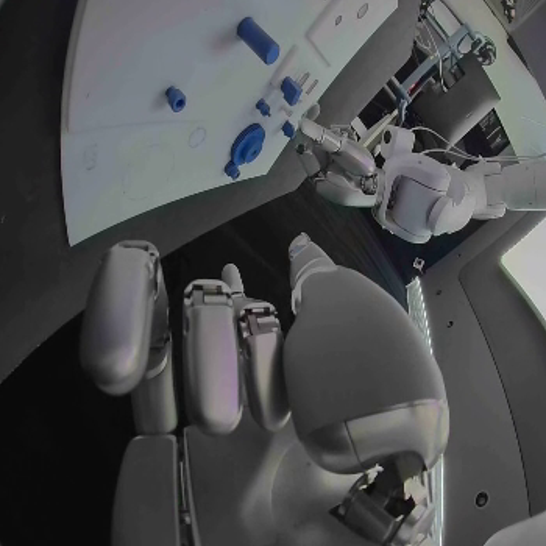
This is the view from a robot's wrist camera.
> Between pixel 230,111 and pixel 459,258, what's closest to the camera?
pixel 230,111
> Where along the depth axis is pixel 219,88, counting from the camera?
0.165 metres
> distance from camera to pixel 166,108?
0.136 metres
> How far is pixel 144,211 away from pixel 230,111?
0.138 metres
> How far away from the viewer does pixel 479,236 sit?
1.964 metres
> Where along the depth axis is pixel 456,270, counting from the camera?
2.093 metres
